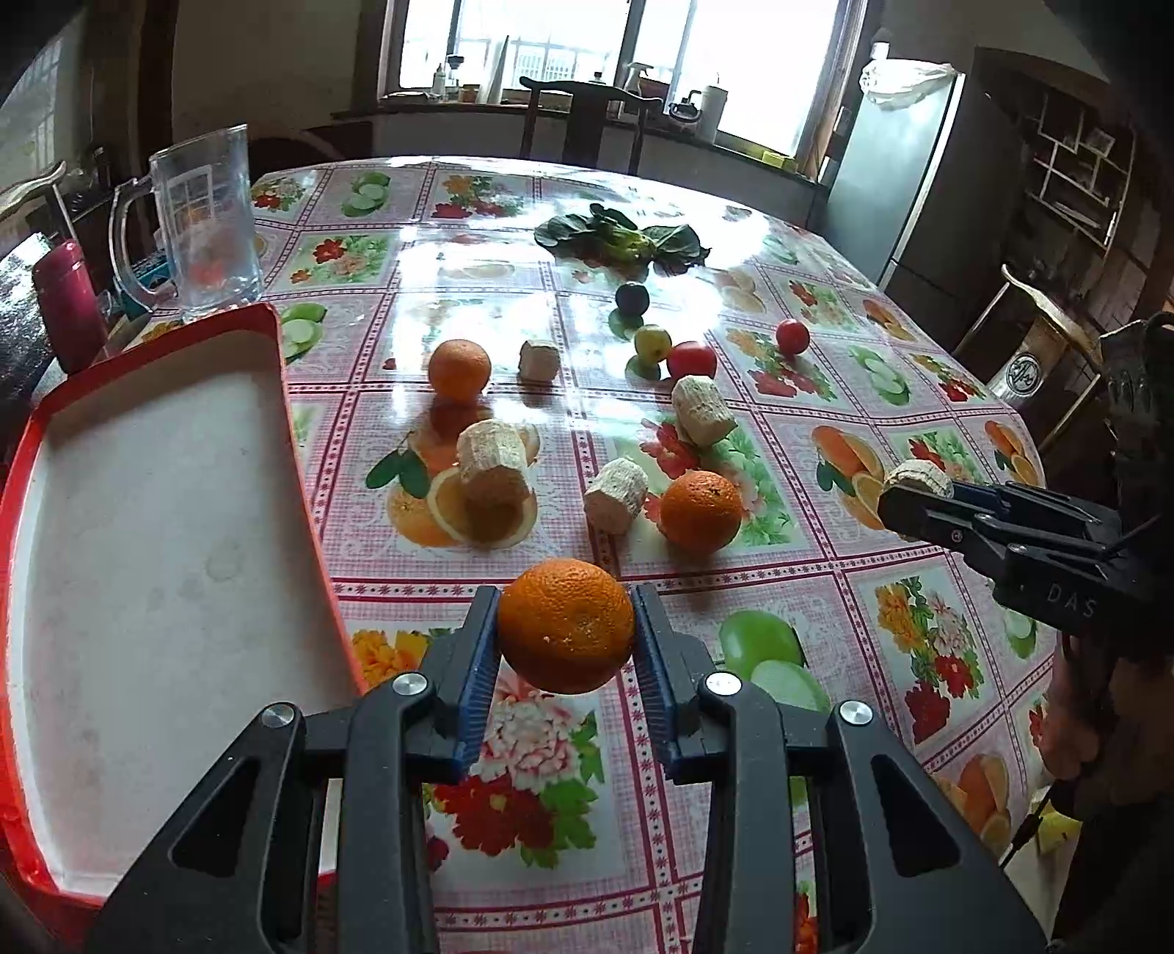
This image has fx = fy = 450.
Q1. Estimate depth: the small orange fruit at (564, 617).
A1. 10.1 centimetres

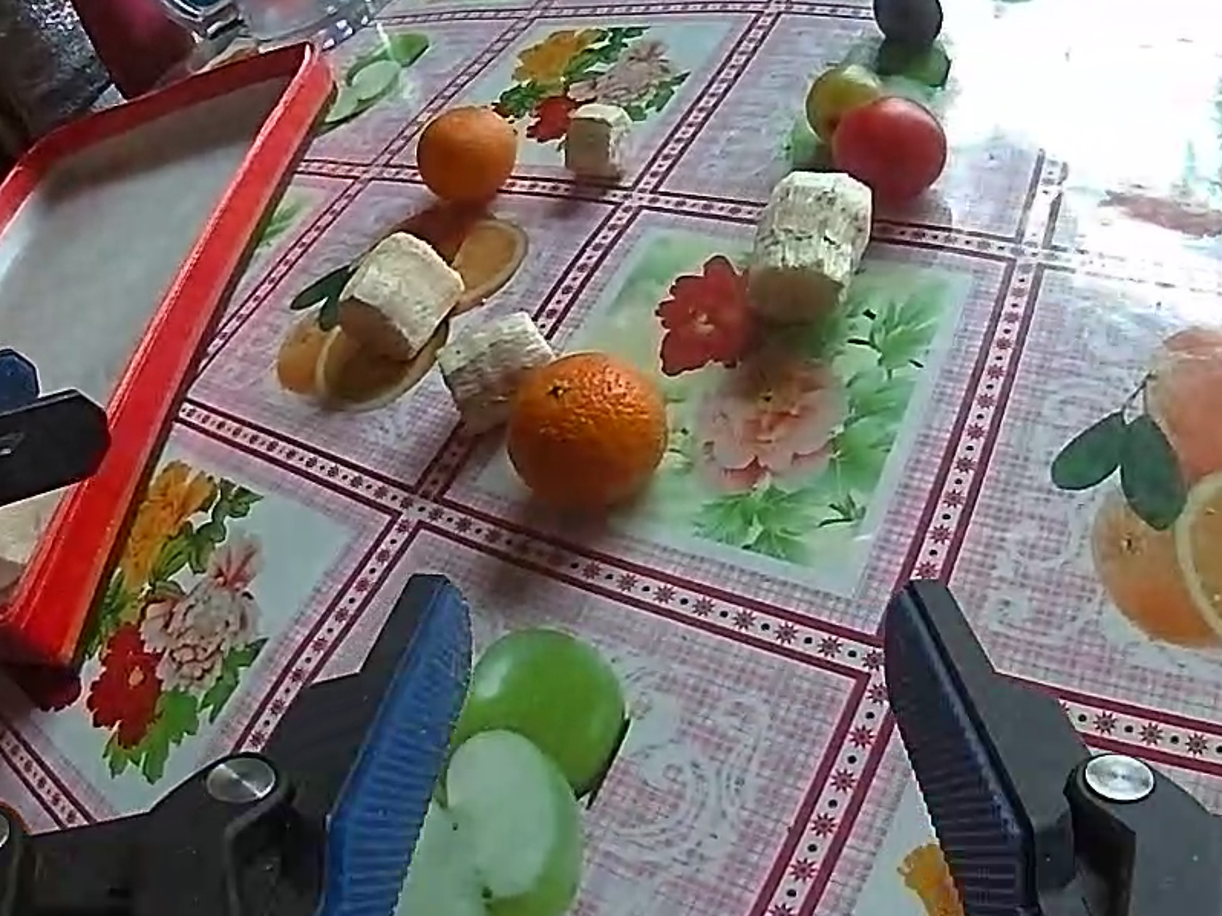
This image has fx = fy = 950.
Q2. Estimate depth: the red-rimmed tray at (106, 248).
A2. 37.9 centimetres

